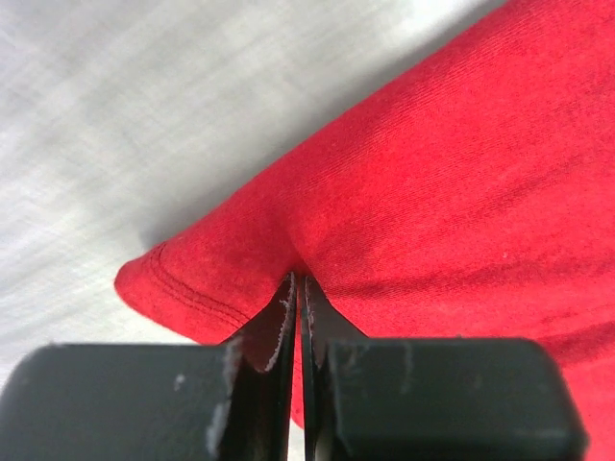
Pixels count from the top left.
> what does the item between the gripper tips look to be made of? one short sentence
It looks like a soft, stretchy knit fabric.
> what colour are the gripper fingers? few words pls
black or dark grey
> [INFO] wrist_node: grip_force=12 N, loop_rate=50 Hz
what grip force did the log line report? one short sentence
The logged grip force was 12 N.
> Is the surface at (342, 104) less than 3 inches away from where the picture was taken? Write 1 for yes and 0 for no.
0
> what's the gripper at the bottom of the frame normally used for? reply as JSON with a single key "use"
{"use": "grasping and holding objects"}
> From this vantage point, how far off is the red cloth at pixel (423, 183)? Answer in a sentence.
The image puts the red cloth at pixel (423, 183) at a depth of 4.9 inches.
